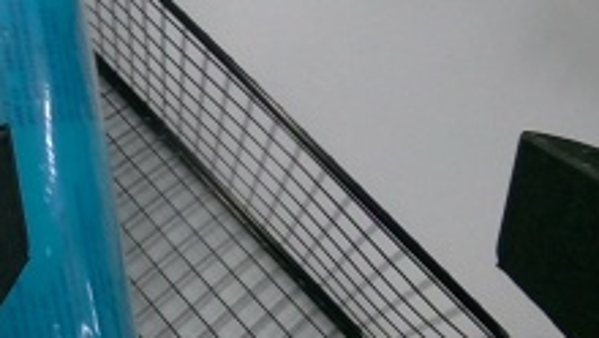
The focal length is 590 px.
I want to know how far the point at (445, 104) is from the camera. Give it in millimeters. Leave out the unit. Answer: 350
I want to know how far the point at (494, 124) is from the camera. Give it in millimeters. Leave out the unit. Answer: 352
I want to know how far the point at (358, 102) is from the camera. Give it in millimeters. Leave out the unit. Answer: 339
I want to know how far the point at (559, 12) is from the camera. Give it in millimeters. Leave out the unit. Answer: 407
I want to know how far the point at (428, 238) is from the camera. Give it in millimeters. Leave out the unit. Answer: 308
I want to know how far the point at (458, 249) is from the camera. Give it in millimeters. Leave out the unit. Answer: 310
